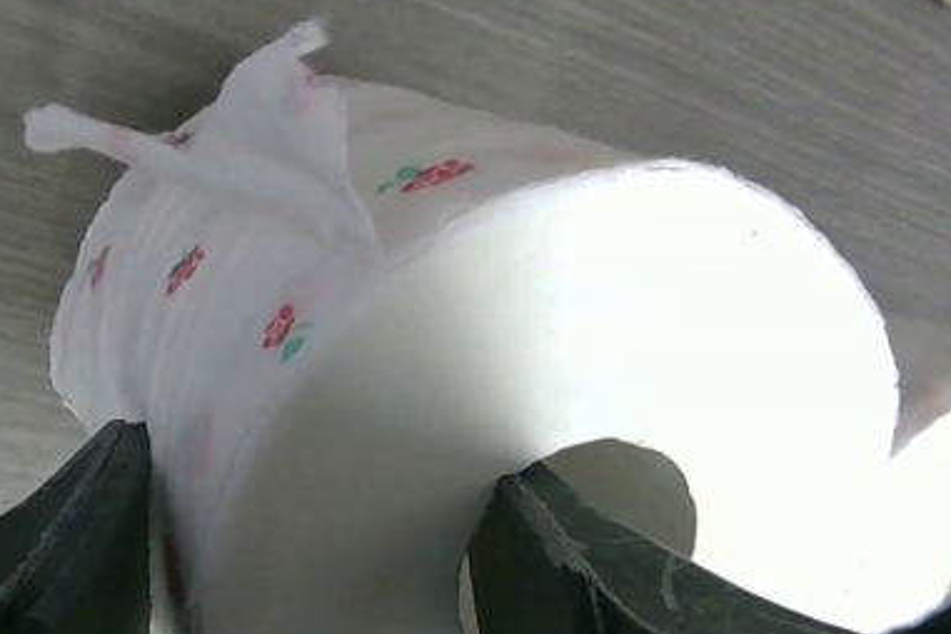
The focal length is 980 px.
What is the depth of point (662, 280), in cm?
11.6
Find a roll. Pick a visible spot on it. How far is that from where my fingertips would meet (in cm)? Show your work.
Where the fingertips would meet: at (314, 455), depth ≈ 14.9 cm
Roll: at (360, 298), depth ≈ 10.4 cm
Forward = object depth − fingertip depth = 10.4 − 14.9 = -4.5 cm
Right of the fingertips ≈ 0.6 cm
Down from the fingertips ≈ -2.2 cm
Distance = √(forward² + right² + down²) = √((-4.5)² + 0.6² + (-2.2)²) = 5.0 cm
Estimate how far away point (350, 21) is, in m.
0.241
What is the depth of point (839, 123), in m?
0.309
